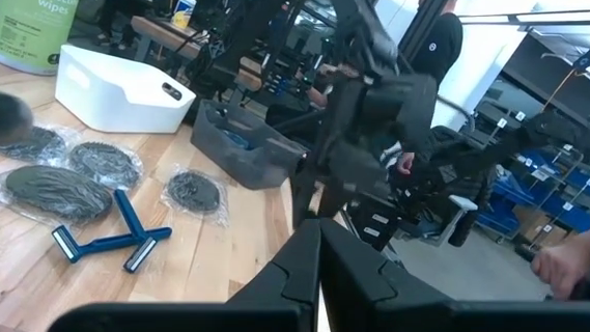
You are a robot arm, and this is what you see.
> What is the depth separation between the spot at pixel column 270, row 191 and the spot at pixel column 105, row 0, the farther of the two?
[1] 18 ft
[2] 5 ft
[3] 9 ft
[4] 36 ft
3
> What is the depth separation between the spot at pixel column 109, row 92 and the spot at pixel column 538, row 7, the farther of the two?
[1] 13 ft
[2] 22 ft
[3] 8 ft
3
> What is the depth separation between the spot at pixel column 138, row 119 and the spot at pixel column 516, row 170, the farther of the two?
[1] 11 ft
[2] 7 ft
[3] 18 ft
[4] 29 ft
1
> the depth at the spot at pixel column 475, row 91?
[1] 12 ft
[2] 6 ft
1
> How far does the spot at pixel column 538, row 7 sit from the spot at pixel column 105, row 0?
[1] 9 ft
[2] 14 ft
2
